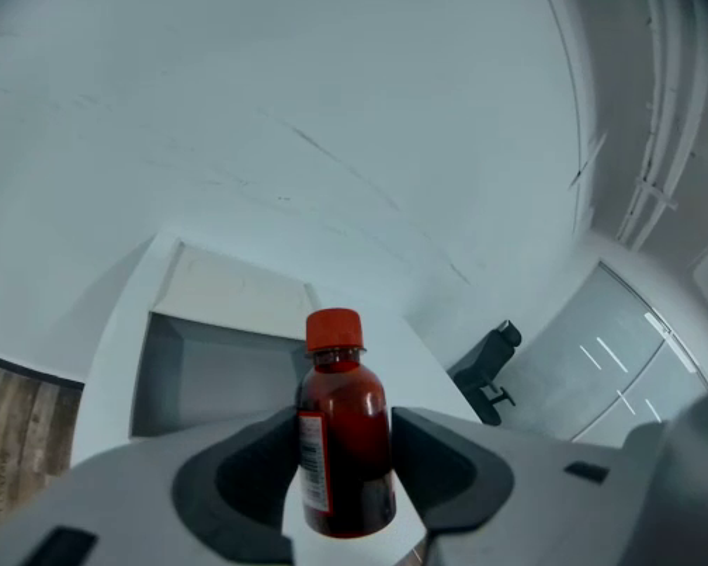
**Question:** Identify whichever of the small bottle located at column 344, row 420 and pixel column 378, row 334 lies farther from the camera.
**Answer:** pixel column 378, row 334

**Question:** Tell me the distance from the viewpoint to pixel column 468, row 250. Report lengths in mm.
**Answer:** approx. 763 millimetres

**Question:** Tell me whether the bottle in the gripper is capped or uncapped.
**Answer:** The bottle is capped.

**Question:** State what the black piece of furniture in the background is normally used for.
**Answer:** Sitting on

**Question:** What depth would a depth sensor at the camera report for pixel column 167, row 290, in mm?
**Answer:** approx. 165 millimetres

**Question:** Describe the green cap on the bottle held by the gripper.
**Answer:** The bottle's cap is not green; it is red-orange.

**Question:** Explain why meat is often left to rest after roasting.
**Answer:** Resting lets the juices settle back through the meat, so less is lost when it is cut.

